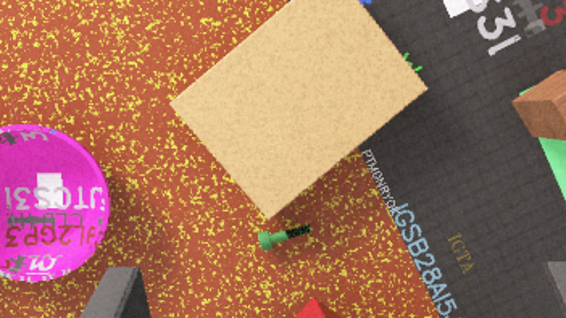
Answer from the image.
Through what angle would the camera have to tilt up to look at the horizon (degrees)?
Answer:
85°
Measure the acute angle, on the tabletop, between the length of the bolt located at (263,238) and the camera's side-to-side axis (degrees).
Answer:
16°
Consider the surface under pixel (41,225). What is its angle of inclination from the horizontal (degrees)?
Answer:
0°
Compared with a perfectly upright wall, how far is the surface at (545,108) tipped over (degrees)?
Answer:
0°
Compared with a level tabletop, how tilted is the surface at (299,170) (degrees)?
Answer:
0°
